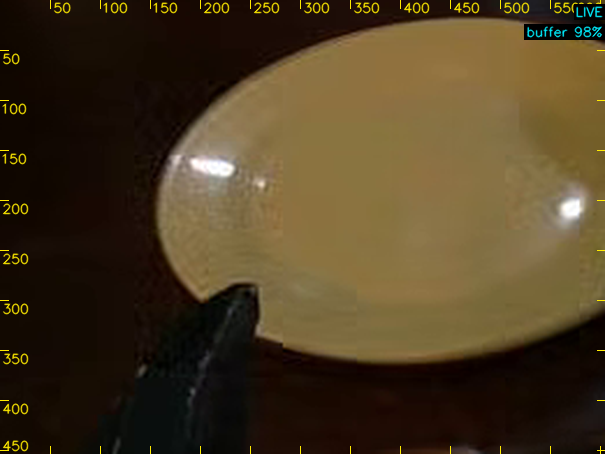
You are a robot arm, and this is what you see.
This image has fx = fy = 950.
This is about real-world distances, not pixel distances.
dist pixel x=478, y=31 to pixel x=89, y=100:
195 mm
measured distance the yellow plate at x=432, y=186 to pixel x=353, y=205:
33 mm
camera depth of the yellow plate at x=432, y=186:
374 mm
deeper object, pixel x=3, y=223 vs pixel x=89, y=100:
pixel x=89, y=100
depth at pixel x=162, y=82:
473 mm
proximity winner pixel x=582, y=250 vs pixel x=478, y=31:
pixel x=582, y=250
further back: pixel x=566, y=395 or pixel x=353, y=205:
pixel x=353, y=205
